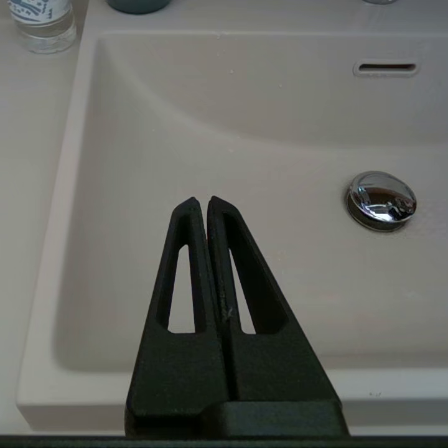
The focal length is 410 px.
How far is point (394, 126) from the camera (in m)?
0.469
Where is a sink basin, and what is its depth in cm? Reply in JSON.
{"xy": [246, 111], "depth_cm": 45.4}
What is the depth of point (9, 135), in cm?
41.5
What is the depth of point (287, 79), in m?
0.433
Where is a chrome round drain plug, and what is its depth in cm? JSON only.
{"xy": [379, 198], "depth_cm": 43.4}
